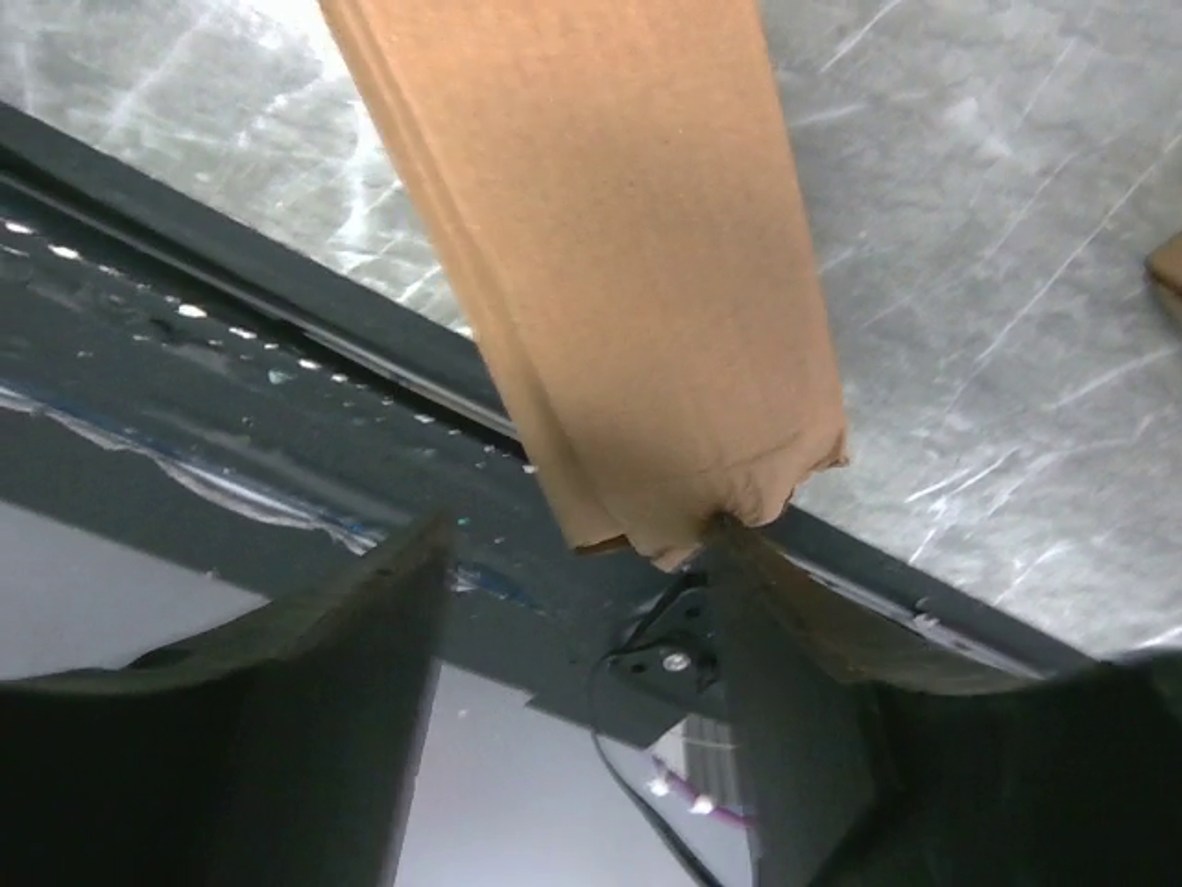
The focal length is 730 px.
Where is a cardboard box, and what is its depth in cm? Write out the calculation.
Location: (593, 156)
Edge pixels: (461, 299), (788, 149)
Size in the image = sqrt((788 - 461)^2 + (299 - 149)^2) = 360 px
Real size: about 5.9 cm
Distance from the camera = focal length * real size / size in the image = 730 * 5.9 / 360 = 12.0 cm
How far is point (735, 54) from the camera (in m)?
0.106
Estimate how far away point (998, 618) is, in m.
0.303
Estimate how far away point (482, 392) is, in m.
0.249
